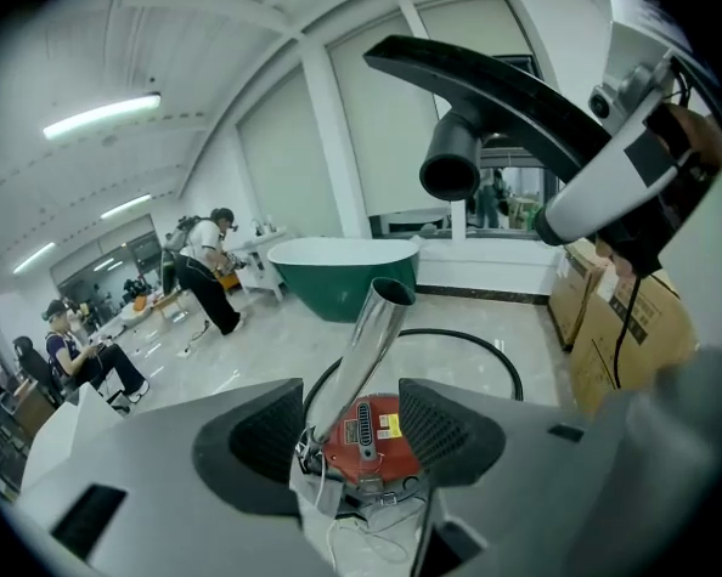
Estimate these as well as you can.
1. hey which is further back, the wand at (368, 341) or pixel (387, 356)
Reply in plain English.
My answer is pixel (387, 356).
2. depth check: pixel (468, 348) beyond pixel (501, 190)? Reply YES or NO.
NO
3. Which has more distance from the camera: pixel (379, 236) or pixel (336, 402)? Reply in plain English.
Pixel (379, 236) lies farther out.
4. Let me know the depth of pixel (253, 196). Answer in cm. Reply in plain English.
I'd say 235 centimeters.
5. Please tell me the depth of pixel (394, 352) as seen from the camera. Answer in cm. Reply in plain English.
I'd say 112 centimeters.
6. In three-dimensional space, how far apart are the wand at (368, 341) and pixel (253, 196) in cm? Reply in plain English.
Best guess: 311 centimeters.
